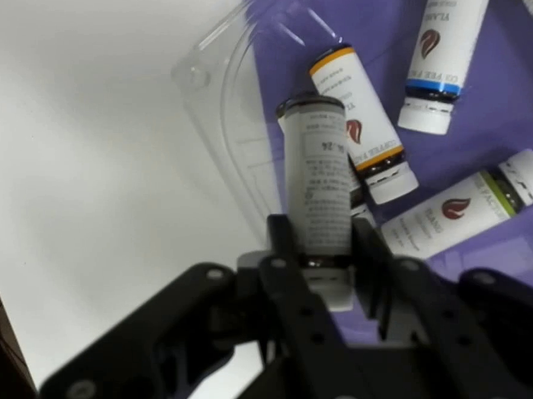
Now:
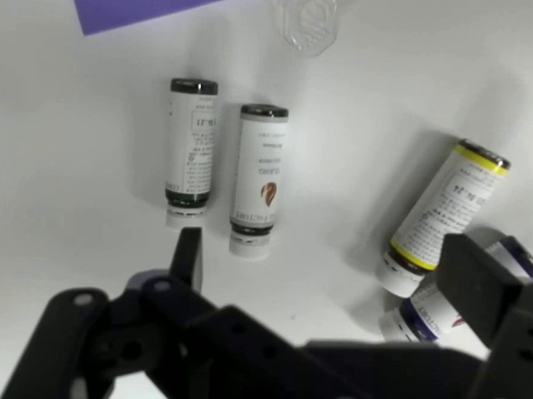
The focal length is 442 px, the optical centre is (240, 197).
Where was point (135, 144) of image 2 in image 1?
out of view
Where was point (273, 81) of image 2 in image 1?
out of view
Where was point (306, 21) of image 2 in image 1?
out of view
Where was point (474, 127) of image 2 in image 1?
out of view
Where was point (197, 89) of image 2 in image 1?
out of view
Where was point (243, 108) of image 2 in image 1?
out of view
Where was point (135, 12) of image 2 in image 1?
out of view
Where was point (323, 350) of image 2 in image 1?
on the gripper
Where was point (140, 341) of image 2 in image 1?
on the gripper
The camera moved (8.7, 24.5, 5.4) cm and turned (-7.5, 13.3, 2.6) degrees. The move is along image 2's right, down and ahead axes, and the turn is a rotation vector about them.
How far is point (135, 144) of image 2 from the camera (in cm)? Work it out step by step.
Match in image 1: out of view, so can't triangulate
Estimated depth ≈ 25.3 cm
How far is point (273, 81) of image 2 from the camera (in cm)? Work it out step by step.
Match in image 1: out of view, so can't triangulate
Estimated depth ≈ 22.5 cm
